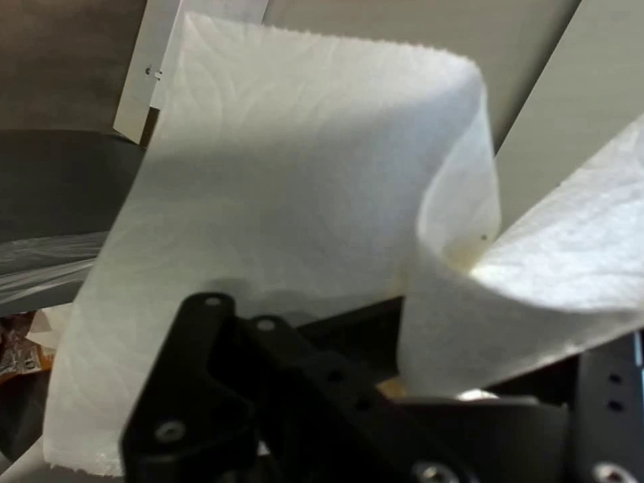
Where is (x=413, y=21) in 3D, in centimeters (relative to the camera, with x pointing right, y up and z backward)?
(9.1, 21.9, -49.4)

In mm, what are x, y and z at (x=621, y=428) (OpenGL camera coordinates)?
(47, -30, -79)

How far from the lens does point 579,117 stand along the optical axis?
36.2cm

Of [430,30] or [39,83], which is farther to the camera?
[39,83]

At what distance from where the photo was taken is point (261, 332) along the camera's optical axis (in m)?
0.12

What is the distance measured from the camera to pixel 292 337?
0.371ft

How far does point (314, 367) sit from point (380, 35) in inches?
19.16

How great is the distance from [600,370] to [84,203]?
1.474 feet

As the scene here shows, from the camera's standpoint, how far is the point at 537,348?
0.356ft

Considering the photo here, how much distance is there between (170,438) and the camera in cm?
8.3

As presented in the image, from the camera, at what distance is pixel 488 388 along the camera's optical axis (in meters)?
0.10

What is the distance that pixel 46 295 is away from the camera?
29.0cm

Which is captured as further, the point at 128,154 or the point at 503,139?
the point at 128,154

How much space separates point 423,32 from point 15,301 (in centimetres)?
41.6

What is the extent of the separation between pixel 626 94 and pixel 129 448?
0.38 metres

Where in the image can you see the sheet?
(281,202)

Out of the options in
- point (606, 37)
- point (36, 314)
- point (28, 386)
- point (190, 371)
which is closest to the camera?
point (190, 371)

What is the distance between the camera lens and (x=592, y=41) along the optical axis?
36.8 centimetres
